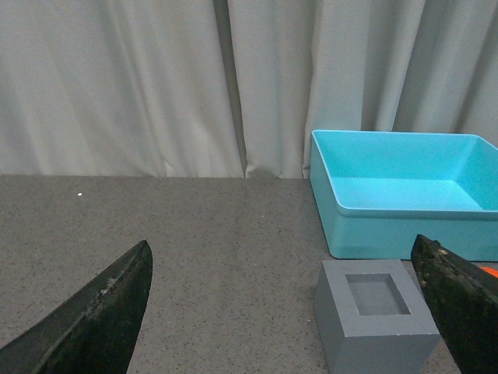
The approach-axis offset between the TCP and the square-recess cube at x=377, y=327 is 10.1 centimeters.
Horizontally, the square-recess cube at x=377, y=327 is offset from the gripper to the right.
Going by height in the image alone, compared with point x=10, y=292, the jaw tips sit higher.
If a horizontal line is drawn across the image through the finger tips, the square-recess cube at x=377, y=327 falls below it.
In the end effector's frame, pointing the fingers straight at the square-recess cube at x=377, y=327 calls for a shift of 10.7 centimeters to the right and 17.9 centimeters down.
